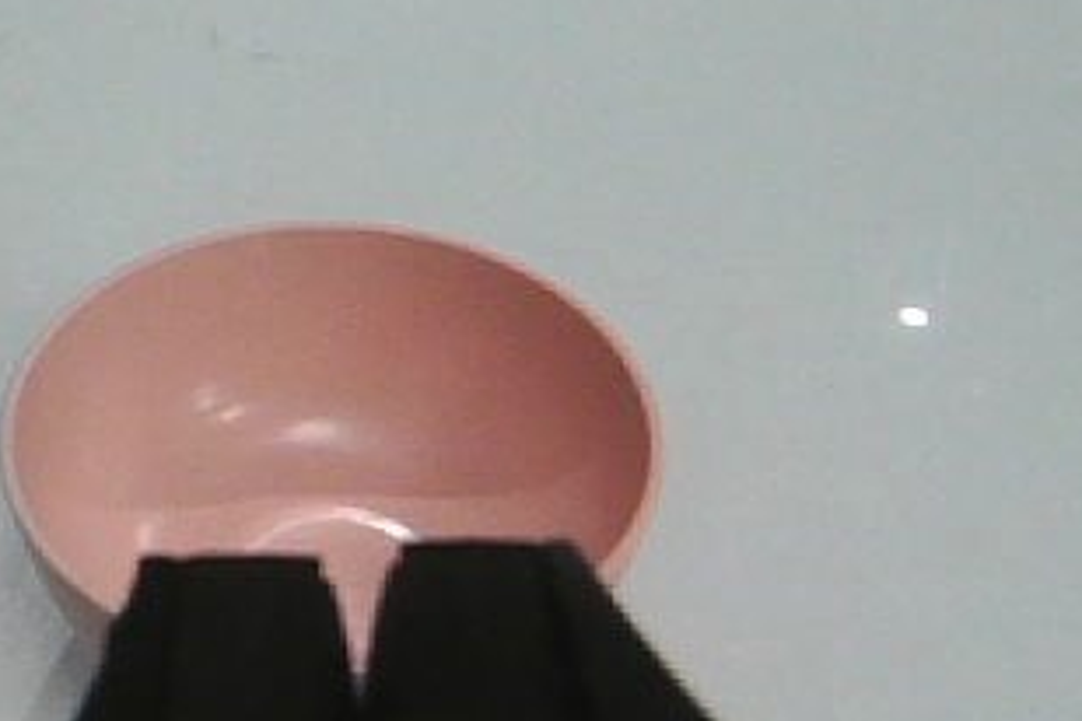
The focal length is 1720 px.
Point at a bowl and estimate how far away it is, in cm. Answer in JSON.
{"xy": [330, 407], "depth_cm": 41.0}
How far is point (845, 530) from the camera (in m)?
0.406
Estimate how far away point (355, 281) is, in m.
0.406
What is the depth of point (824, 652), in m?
0.377
